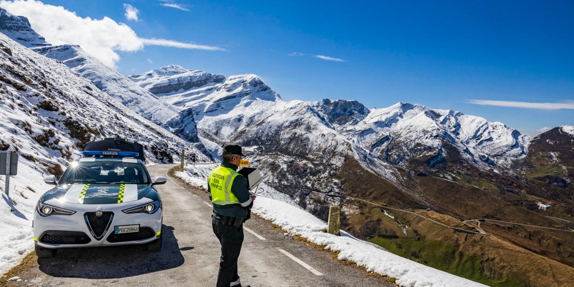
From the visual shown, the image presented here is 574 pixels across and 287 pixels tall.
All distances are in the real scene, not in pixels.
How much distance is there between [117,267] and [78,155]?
23.5m

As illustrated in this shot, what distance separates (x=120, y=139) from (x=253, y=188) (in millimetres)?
13583

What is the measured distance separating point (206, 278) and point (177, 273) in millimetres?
708

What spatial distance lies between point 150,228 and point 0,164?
298 inches

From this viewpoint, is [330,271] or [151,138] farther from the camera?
[151,138]

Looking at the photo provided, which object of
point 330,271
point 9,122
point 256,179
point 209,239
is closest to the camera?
point 256,179

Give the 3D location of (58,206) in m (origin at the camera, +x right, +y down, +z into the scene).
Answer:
(-4.89, 1.35, 6.79)

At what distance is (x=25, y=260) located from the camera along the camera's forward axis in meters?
7.07

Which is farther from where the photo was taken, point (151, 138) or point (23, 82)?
point (151, 138)

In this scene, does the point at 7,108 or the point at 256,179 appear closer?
the point at 256,179

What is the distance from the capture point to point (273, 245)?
9.77m

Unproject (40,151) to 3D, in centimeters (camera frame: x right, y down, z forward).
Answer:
(-1592, 49, 2048)

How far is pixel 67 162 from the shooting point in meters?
23.6

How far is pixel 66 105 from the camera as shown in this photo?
43.8 m

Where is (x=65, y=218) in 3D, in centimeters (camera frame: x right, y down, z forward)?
(-467, 158, 669)

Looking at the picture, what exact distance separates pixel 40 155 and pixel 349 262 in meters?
20.1

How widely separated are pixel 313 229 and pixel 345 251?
2559mm

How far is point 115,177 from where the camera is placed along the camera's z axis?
8.98 m

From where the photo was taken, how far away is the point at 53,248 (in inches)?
264

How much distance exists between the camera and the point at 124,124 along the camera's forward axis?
5900 cm

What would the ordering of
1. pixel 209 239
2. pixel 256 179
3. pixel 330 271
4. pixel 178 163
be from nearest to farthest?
pixel 256 179
pixel 330 271
pixel 209 239
pixel 178 163

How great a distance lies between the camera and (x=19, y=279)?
6.15m

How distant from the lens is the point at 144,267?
23.2 feet
